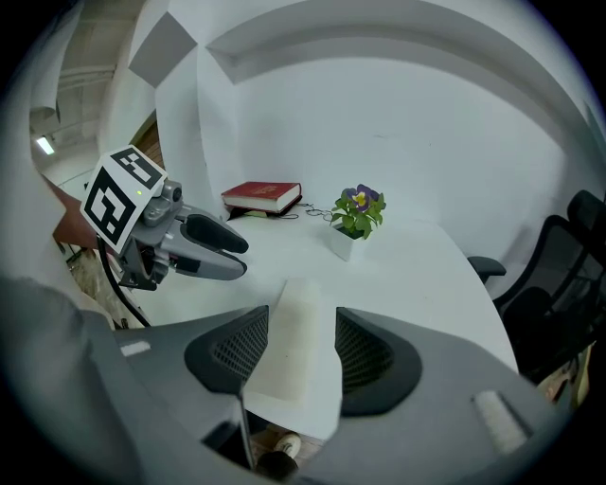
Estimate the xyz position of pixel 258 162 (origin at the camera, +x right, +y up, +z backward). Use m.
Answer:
(-0.181, 0.323, -0.541)

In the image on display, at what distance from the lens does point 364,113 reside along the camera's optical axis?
1.108 feet

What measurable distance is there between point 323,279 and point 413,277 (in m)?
0.19

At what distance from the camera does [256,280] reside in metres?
0.26

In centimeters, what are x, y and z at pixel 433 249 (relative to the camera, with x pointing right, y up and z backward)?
(35.5, -2.6, -30.9)

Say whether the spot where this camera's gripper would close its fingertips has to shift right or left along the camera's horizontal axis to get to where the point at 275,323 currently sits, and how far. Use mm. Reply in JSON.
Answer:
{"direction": "left", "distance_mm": 29}

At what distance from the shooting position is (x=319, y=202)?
0.55 metres

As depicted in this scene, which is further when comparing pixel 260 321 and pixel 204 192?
pixel 204 192

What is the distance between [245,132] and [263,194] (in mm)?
316

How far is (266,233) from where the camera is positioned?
40.9 cm

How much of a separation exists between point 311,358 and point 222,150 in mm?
666

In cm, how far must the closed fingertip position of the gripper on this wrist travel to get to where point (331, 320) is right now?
11.8

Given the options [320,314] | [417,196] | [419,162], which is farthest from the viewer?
[417,196]

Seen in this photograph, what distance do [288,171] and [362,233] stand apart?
0.40 metres

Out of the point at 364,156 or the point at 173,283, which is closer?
the point at 173,283

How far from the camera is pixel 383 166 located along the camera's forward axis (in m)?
0.41

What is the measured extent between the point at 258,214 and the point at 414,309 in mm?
503

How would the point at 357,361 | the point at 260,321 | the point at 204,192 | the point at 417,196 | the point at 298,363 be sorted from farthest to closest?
the point at 204,192
the point at 417,196
the point at 298,363
the point at 260,321
the point at 357,361

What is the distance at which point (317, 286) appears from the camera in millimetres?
245

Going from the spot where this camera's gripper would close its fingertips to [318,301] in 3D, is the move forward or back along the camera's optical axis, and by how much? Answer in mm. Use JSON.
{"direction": "forward", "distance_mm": 110}

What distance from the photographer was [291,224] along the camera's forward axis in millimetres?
449

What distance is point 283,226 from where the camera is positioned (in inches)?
17.33

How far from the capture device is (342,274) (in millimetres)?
269

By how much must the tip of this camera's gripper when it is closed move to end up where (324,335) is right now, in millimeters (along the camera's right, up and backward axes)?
(37, -77, -66)

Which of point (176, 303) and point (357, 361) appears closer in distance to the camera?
point (357, 361)

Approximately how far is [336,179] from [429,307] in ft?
1.51

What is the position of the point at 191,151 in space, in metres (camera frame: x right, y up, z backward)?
(-0.418, 0.336, -0.408)
